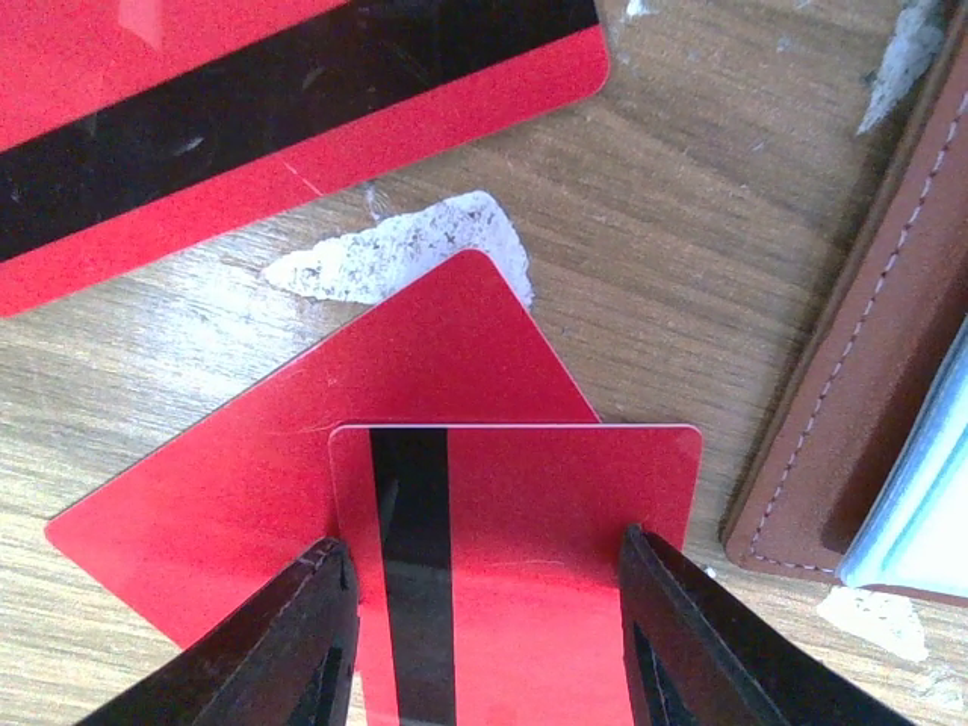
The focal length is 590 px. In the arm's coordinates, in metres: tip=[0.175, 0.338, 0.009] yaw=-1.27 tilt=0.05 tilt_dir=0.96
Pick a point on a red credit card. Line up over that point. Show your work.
Red credit card: pixel (167, 124)
Where the gripper would land: (489, 566)
Gap right in the picture ≈ -0.037 m
Gap up in the picture ≈ 0.067 m
Picture right, in the arm's axes = (cos(yaw), sin(yaw)) = (cos(-1.27), sin(-1.27)) = (0.296, -0.955)
Picture up, in the arm's axes = (-sin(yaw), cos(yaw)) = (0.955, 0.296)
Move = gap right · picture right + gap up · picture up = -0.037 · (0.296, -0.955) + 0.067 · (0.955, 0.296) = (0.053, 0.055) m
Target = tip + move = (0.175, 0.338) + (0.053, 0.055) = (0.228, 0.393) m
Length of the move = √(0.053² + 0.055²) = 0.076 m
Lined up before the move (within 0.02 m)? 0.076 ≥ 0.02, so no
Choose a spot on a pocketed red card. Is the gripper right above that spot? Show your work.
Pocketed red card: pixel (206, 518)
Where the gripper would land: (489, 566)
Gap right in the picture ≈ -0.044 m
Gap up in the picture ≈ 0.009 m
Picture right, in the arm's axes = (cos(yaw), sin(yaw)) = (cos(-1.27), sin(-1.27)) = (0.296, -0.955)
Picture up, in the arm's axes = (-sin(yaw), cos(yaw)) = (0.955, 0.296)
Move = gap right · picture right + gap up · picture up = -0.044 · (0.296, -0.955) + 0.009 · (0.955, 0.296) = (-0.004, 0.045) m
Target = tip + move = (0.175, 0.338) + (-0.004, 0.045) = (0.171, 0.383) m
Length of the move = √((-0.004)² + 0.045²) = 0.045 m
Lined up (within 0.02 m)? 0.045 ≥ 0.02, so no
